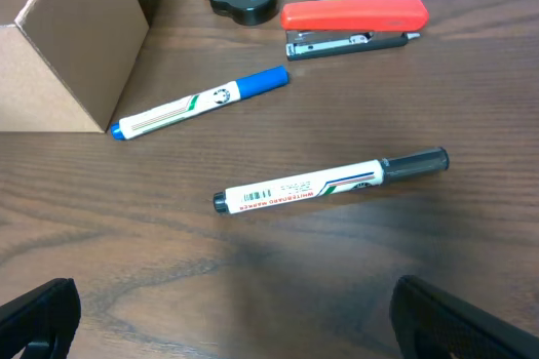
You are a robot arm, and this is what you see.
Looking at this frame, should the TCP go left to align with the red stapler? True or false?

false

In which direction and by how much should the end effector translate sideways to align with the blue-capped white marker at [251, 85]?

1.4 cm to the right

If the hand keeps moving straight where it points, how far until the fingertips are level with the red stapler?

19.6 cm

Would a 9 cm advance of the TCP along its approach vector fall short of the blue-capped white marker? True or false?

true

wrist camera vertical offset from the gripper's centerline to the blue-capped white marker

3.2 cm up

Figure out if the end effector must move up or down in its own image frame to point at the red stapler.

up

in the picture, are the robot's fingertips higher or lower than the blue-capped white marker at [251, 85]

lower

